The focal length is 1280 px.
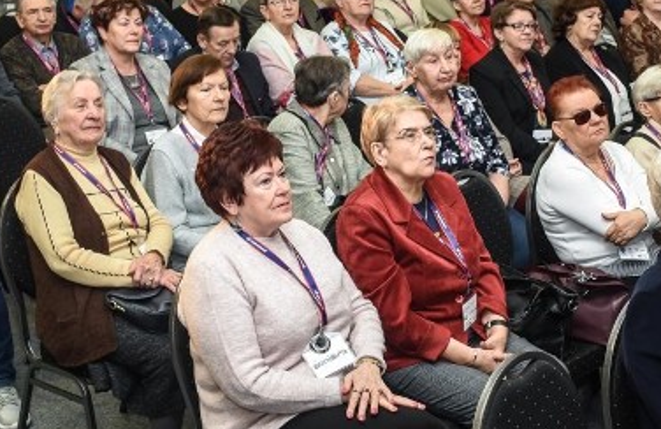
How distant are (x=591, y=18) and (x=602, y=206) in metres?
1.87

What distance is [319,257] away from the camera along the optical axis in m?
3.13

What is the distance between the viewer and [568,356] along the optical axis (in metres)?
3.66

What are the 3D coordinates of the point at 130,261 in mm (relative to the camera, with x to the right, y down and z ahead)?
(-568, 134, 3742)

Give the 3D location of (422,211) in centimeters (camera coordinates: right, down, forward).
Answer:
(25, -1, 348)

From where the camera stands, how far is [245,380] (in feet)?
9.32

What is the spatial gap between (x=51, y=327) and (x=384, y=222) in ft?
3.36

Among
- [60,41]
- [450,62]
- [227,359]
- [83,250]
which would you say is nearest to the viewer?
[227,359]

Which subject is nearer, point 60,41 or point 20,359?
point 20,359

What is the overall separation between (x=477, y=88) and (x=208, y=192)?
243 centimetres

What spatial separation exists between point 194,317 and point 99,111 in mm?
1130

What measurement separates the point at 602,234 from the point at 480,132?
3.59 ft

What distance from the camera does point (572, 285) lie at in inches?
147

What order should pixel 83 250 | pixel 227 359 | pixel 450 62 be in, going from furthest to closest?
pixel 450 62 → pixel 83 250 → pixel 227 359

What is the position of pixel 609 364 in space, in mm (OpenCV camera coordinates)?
(566, 306, 2559)

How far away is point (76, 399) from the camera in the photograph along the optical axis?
368 cm

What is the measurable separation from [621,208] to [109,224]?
153 centimetres

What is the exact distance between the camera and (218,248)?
294 centimetres

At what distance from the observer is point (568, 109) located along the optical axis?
3829 millimetres

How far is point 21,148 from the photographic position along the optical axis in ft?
15.8

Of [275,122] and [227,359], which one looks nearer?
[227,359]

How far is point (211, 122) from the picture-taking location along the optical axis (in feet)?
13.2

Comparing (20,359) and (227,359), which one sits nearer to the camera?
(227,359)
